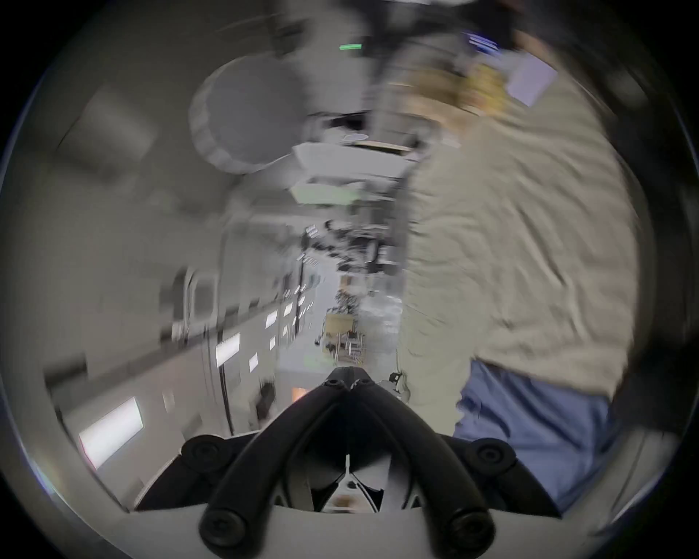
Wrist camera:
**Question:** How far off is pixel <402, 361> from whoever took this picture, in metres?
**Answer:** 1.188

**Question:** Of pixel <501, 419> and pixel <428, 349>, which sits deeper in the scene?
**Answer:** pixel <428, 349>

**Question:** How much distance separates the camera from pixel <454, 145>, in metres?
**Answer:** 0.611

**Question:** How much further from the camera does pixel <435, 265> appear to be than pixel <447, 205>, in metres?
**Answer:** 0.107

